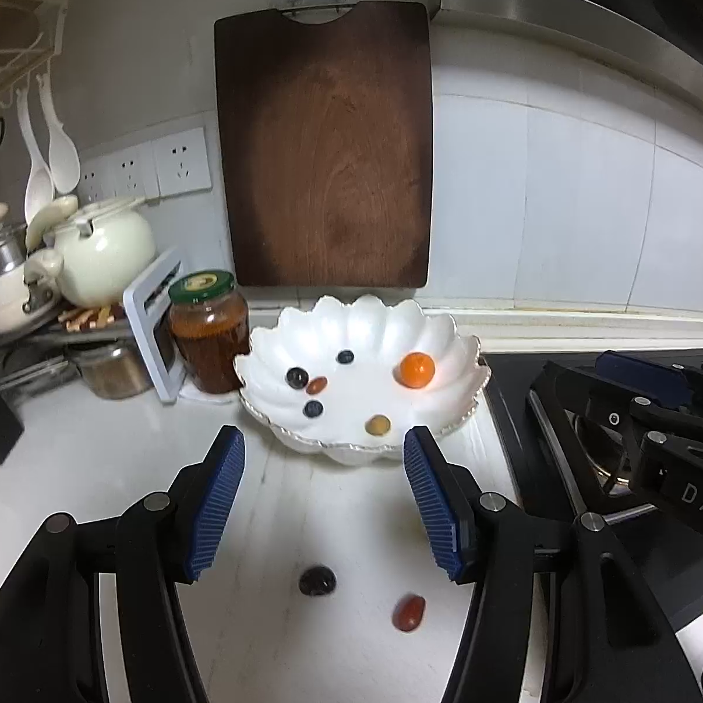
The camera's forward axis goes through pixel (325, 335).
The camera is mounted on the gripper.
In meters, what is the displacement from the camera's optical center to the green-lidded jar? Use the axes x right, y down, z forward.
(-0.131, -0.015, 0.401)

